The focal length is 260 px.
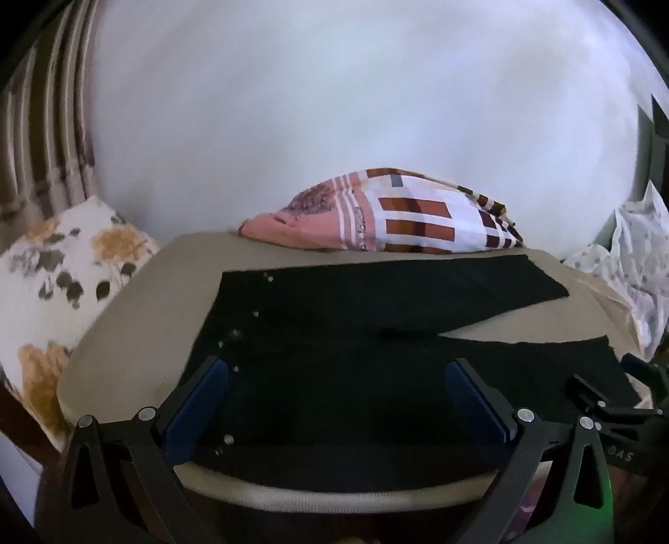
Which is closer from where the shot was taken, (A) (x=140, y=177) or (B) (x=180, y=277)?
(B) (x=180, y=277)

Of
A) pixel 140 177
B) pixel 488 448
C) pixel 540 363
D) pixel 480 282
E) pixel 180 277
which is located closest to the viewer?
pixel 488 448

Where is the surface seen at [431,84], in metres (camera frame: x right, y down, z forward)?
(0.264, -0.537, 0.509)

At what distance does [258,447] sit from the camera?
0.226m

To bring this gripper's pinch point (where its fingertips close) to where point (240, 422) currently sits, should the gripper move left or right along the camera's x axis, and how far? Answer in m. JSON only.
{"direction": "left", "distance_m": 0.107}

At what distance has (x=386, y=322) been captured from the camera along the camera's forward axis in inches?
15.18

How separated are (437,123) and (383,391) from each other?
682mm

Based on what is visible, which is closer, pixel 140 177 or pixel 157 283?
pixel 157 283

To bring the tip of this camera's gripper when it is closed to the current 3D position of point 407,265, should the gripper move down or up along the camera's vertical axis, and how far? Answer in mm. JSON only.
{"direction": "up", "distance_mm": 71}

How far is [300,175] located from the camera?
2.238 feet

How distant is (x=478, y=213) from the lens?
576 millimetres

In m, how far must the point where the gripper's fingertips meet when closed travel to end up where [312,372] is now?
0.195

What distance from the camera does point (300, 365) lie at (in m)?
0.315

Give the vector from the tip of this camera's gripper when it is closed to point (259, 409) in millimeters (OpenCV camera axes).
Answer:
(-86, 111, 130)

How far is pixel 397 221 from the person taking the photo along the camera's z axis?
1.768ft

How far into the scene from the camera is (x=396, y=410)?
10.39 inches

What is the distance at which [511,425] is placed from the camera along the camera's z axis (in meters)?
0.060

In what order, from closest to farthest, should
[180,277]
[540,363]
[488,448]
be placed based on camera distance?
1. [488,448]
2. [540,363]
3. [180,277]

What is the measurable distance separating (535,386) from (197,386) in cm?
40.4

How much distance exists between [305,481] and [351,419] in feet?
0.289

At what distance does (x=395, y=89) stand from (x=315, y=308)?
23.57 inches

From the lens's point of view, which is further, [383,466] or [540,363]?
[540,363]

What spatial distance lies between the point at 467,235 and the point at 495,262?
9.8cm

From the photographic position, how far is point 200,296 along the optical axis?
48.9 centimetres

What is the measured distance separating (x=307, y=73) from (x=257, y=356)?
0.671 meters

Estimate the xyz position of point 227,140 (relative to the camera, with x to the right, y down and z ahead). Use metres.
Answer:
(-0.308, -0.407, 0.613)

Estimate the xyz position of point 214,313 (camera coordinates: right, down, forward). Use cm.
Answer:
(-19.9, 5.1, 39.3)
